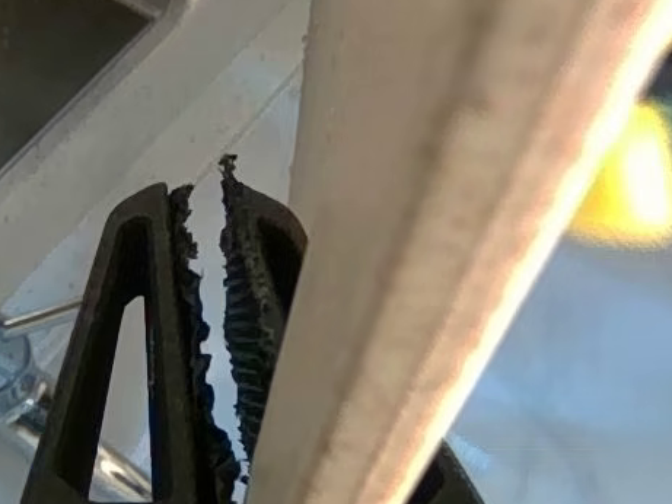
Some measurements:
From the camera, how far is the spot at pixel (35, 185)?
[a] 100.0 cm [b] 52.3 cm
b
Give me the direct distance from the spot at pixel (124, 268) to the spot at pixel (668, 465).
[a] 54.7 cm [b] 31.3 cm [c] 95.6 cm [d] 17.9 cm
a
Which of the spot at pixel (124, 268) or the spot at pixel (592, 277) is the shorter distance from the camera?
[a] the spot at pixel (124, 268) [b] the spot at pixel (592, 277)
a
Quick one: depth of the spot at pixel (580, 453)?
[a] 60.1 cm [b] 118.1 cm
a
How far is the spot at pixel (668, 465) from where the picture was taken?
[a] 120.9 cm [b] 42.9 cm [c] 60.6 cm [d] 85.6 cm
c
